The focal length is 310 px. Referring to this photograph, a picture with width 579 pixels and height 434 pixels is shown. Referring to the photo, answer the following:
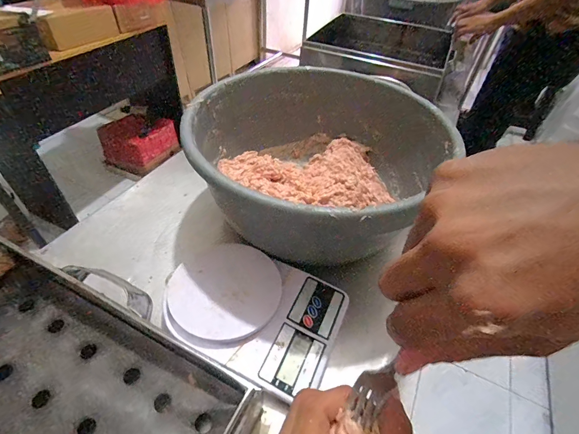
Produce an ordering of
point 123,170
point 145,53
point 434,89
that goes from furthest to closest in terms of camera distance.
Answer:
point 123,170
point 145,53
point 434,89

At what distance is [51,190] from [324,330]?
1.283 meters

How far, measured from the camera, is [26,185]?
113.2 cm

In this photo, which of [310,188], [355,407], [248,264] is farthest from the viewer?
[310,188]

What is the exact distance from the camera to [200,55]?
1995mm

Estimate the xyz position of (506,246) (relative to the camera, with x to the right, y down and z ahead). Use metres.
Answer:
(0.078, 0.011, 0.112)

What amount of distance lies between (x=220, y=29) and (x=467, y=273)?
2.524 meters

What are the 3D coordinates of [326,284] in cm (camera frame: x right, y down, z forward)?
(4.9, 9.0, 41.5)

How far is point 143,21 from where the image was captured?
128.0 centimetres

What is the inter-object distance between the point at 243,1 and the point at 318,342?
247.6 cm

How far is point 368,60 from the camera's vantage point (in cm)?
83.0

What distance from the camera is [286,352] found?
1.154 feet

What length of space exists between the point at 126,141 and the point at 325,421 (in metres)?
1.683

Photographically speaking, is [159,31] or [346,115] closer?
[346,115]

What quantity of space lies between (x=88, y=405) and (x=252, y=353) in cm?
16.2

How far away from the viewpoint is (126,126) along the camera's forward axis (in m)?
1.523

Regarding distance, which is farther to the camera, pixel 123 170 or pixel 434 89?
pixel 123 170

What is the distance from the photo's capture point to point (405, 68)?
79.2 cm

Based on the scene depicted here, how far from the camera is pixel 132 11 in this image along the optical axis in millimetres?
1225

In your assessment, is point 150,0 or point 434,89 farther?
point 150,0

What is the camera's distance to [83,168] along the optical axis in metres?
2.005

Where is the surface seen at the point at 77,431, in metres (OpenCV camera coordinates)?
(-0.195, 0.197, 0.288)

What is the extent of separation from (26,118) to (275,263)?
1165mm
